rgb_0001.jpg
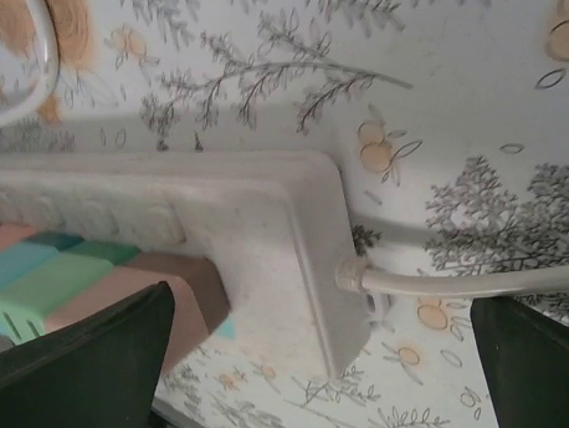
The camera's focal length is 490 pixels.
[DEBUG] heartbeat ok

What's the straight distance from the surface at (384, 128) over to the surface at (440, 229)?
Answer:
Approximately 0.036 m
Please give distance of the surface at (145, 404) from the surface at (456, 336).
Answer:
Approximately 0.102 m
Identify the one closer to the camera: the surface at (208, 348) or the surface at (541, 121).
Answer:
The surface at (541, 121)
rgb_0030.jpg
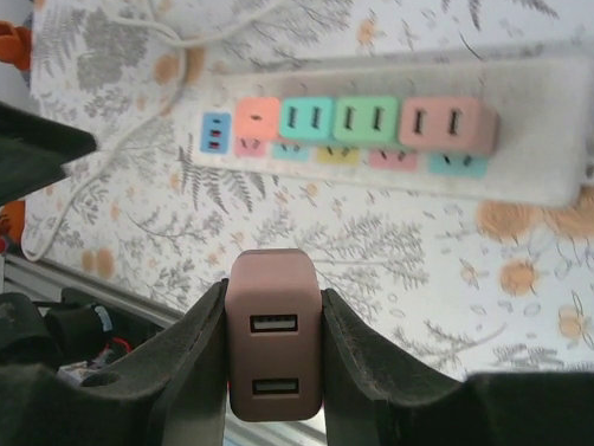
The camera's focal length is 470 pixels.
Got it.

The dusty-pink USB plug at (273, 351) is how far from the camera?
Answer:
Approximately 0.120 m
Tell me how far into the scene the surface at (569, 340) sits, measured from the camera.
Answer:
Approximately 0.268 m
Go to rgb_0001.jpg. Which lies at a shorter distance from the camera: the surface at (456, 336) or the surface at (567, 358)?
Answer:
The surface at (567, 358)
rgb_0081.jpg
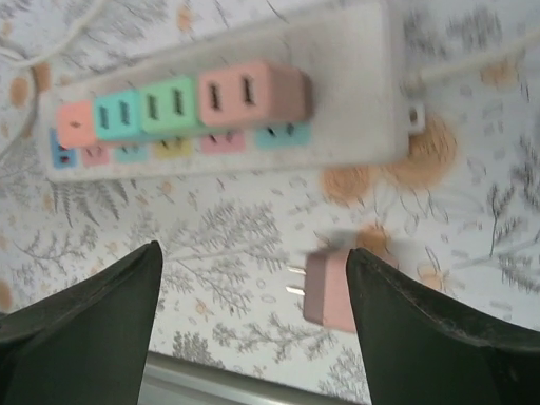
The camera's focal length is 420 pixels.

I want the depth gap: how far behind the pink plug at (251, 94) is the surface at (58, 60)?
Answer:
Approximately 0.197 m
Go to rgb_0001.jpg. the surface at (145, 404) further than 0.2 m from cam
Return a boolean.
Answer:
False
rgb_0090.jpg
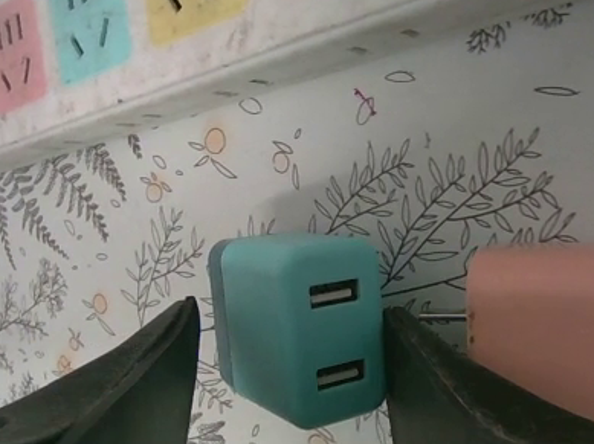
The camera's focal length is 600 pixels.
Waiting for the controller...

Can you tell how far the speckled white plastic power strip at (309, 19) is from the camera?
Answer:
Approximately 0.125 m
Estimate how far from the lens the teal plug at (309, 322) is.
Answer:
Approximately 0.124 m
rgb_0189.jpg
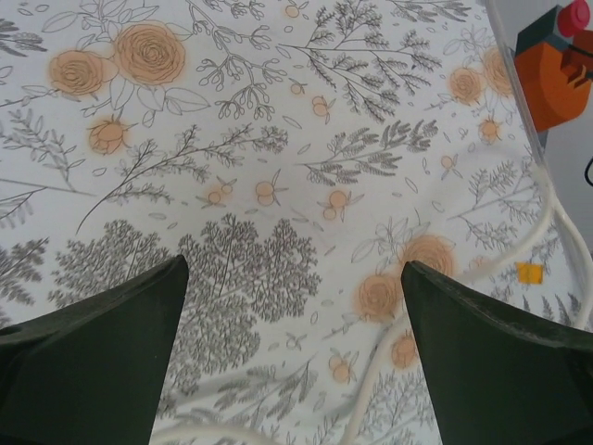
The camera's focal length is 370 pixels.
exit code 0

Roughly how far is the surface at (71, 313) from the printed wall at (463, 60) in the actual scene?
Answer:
Approximately 0.299 m
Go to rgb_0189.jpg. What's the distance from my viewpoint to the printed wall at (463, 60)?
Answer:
Approximately 0.276 m
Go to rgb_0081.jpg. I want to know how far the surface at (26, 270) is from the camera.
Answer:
Approximately 0.451 m
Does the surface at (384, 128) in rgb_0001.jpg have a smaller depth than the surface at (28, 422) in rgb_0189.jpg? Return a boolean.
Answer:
False
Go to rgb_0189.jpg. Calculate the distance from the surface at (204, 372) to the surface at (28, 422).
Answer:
Approximately 0.142 m
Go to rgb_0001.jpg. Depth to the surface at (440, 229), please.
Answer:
Approximately 0.148 m
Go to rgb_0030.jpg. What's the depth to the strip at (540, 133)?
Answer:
Approximately 0.251 m
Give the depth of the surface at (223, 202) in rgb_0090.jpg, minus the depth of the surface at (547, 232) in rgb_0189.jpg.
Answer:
-0.091 m
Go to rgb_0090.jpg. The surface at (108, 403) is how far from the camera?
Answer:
Approximately 0.084 m
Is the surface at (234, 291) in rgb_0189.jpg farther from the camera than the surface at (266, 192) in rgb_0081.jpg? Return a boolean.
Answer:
False
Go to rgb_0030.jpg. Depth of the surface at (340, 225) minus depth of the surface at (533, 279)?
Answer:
Approximately 0.081 m
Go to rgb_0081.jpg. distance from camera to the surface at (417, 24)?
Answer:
Approximately 0.213 m
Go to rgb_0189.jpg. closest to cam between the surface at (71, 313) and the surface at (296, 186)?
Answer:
The surface at (71, 313)
